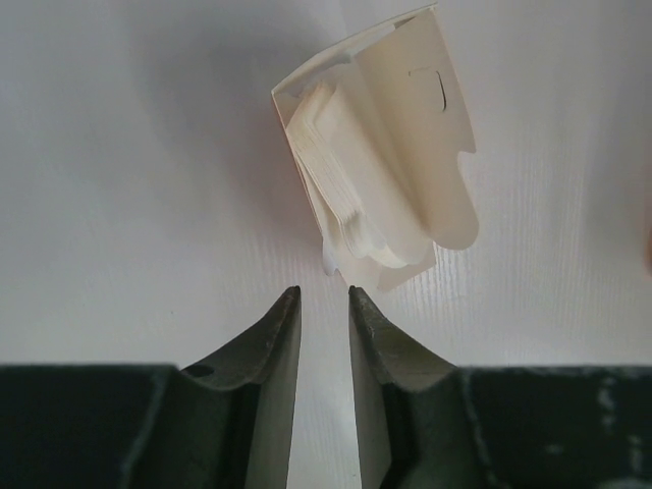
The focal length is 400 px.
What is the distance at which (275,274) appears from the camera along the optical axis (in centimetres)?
26.0

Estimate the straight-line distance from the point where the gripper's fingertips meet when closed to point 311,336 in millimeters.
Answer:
137

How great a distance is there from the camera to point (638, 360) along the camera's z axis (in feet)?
1.149

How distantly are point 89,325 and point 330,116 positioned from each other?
0.202 meters

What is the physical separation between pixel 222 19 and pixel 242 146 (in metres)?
0.067

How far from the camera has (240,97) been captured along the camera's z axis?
0.225 m

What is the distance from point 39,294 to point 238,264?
117mm

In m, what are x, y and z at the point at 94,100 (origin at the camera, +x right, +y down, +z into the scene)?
(-0.126, -0.079, 0.211)

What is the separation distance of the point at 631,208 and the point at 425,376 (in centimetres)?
32.2

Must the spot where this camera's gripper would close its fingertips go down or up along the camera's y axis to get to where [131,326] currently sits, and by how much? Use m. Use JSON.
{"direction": "down", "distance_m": 0.032}

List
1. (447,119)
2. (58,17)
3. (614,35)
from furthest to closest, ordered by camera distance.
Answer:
(614,35) → (58,17) → (447,119)

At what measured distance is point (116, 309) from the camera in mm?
245

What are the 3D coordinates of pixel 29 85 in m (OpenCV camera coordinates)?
(-0.155, -0.084, 0.203)

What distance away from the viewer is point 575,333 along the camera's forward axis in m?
0.328

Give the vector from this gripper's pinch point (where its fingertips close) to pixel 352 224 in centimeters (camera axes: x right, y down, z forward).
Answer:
(1.1, -2.6, 0.2)

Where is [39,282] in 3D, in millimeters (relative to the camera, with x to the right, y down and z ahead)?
(-170, 21, 231)

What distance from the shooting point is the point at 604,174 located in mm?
290

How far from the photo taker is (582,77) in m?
0.266

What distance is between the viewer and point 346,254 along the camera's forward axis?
0.159 metres

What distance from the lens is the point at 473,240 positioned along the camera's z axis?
0.927 ft

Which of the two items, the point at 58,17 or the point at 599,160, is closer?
the point at 58,17

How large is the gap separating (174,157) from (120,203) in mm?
41

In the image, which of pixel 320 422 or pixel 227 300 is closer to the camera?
pixel 227 300

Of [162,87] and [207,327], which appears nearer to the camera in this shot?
[162,87]

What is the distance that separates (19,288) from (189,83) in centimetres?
15.5

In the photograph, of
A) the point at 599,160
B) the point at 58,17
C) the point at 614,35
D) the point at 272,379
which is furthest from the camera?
the point at 599,160

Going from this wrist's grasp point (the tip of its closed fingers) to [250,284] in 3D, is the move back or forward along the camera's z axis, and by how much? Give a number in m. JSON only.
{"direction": "forward", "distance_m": 0.109}
